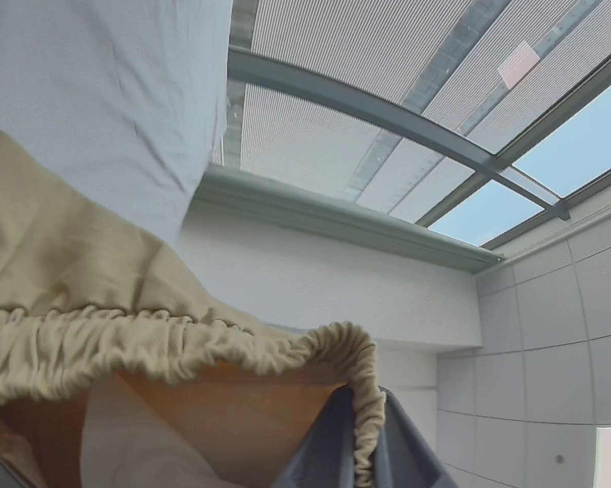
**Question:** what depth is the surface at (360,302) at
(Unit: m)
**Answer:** I'd estimate 2.058 m.

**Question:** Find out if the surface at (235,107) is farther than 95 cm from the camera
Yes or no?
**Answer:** yes

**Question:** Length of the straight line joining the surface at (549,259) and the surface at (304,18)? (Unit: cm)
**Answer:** They're about 241.6 cm apart.

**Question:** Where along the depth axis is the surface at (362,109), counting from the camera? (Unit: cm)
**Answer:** Close to 119.5 cm.

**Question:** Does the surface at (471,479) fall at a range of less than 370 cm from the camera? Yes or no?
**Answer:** yes

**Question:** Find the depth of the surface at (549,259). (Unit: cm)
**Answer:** I'd estimate 161.5 cm.

